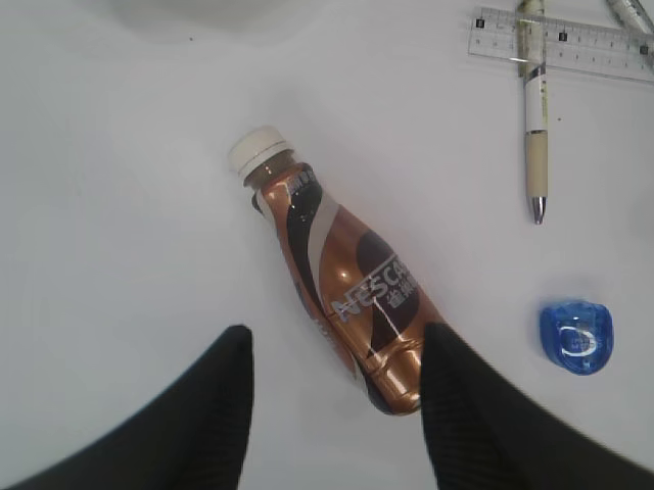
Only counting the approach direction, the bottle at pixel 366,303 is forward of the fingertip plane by 11.5 cm.
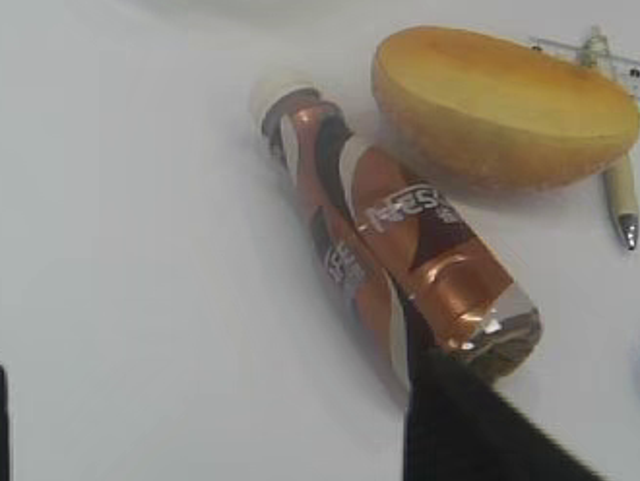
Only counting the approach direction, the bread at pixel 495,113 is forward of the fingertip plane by 29.5 cm.
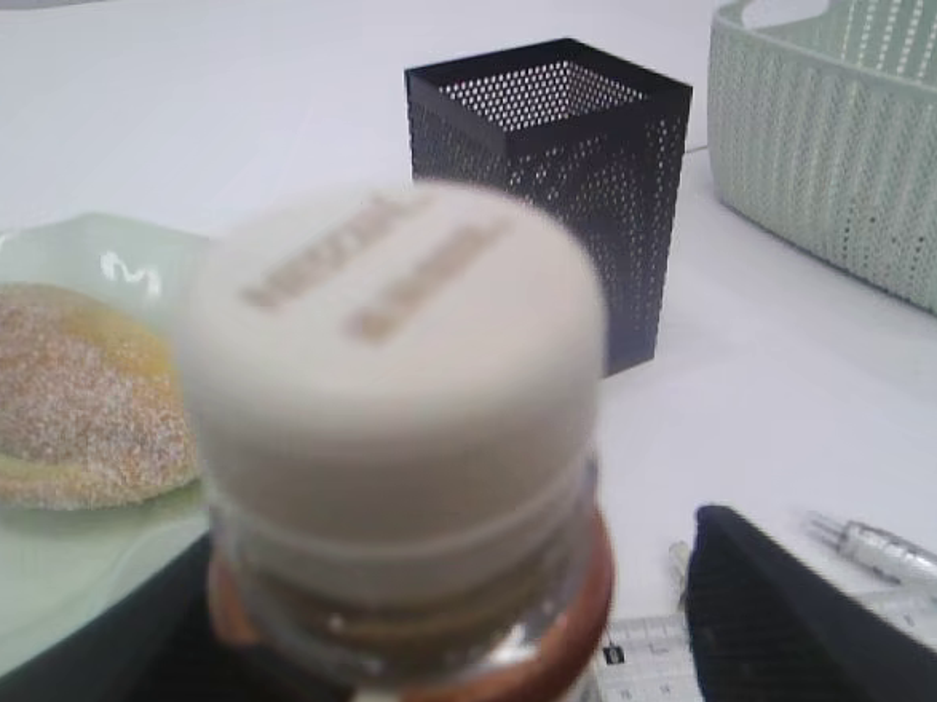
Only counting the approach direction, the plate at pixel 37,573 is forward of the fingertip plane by 9.7 cm.
